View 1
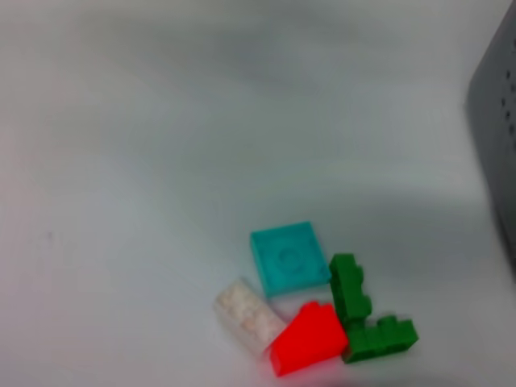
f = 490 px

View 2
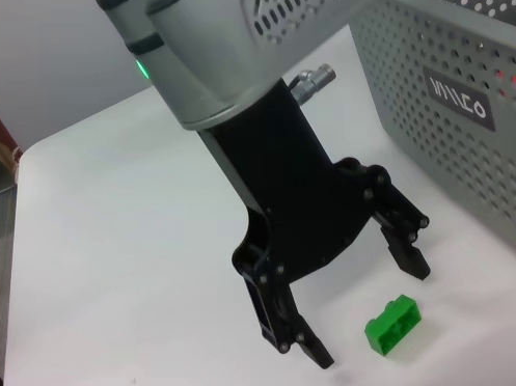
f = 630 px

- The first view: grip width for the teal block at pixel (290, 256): 33 millimetres
